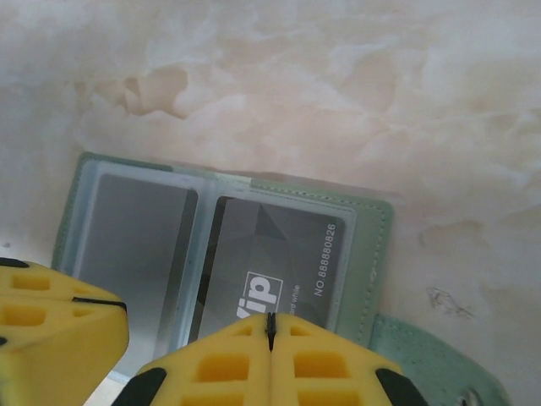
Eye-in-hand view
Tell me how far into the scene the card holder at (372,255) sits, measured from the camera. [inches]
Roughly 5.0 in.

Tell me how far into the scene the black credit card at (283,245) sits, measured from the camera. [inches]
Roughly 5.3 in.

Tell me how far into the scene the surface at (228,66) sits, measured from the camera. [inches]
Roughly 6.2 in.

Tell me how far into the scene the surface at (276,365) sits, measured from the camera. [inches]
Roughly 2.5 in.

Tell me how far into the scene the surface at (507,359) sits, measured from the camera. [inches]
Roughly 4.4 in.

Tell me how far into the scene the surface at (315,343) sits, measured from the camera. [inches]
Roughly 2.9 in.

